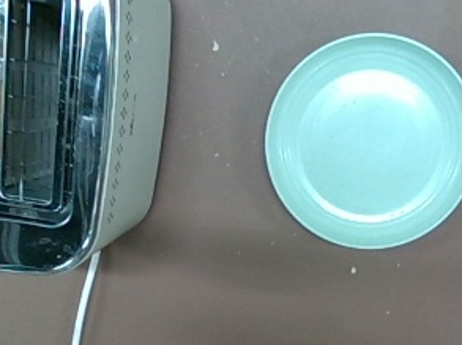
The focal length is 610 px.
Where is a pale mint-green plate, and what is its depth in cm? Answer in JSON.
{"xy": [371, 136], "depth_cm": 58.4}
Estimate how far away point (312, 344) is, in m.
0.65
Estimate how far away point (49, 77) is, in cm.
46.2
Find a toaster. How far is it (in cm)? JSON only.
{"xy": [78, 13], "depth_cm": 39.5}
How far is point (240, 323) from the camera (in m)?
0.64
